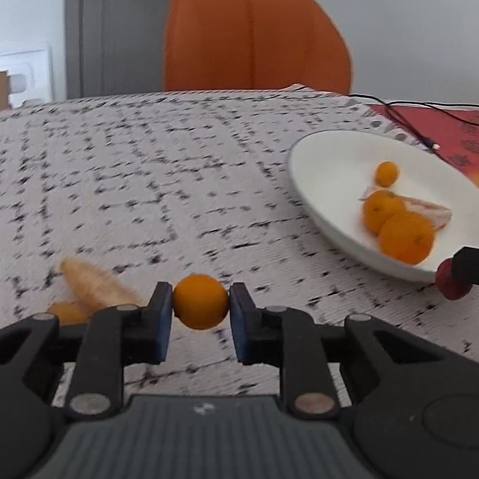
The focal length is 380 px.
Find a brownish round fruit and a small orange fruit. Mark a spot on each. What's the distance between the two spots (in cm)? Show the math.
Brownish round fruit: at (66, 312), depth ≈ 18.4 cm
Small orange fruit: at (200, 300), depth ≈ 13.2 cm
Gap in the image plane ≈ 7.3 cm
Depth gap = 18.4 - 13.2 = 5.2 cm
Straight-line distance = sqrt(gap in the image plane^2 + depth gap^2) = sqrt(7.3^2 + 5.2^2) = 9.0 cm
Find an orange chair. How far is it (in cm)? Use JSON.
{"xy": [254, 37], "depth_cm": 79.7}
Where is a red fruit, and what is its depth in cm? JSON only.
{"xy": [450, 285], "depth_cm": 17.4}
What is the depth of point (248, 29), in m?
0.78
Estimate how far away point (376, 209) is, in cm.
27.3
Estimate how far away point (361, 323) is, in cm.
9.0
